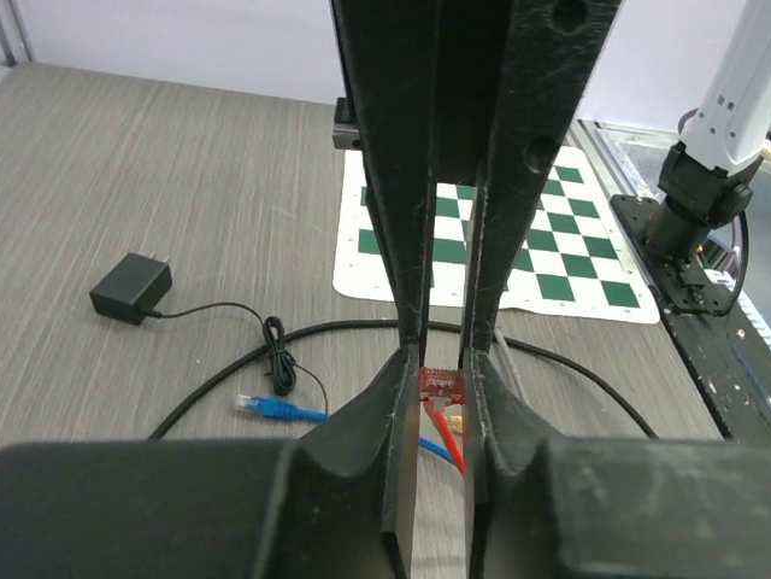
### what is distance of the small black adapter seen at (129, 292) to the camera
around 38.9 centimetres

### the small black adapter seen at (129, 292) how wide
around 5.3 centimetres

